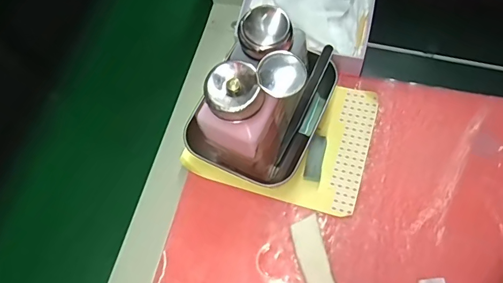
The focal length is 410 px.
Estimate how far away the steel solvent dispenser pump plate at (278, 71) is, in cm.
27.7
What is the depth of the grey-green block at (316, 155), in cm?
38.1
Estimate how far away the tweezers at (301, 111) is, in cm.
37.6
